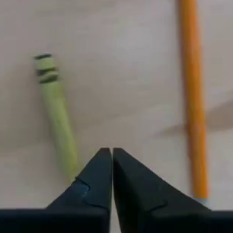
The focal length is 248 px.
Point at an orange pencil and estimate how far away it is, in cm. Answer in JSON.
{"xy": [192, 86], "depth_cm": 13.4}
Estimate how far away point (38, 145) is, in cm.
12.5
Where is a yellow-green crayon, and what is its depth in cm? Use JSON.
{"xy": [56, 111], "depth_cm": 12.3}
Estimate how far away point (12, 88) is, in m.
0.118
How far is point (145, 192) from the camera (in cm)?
6.6
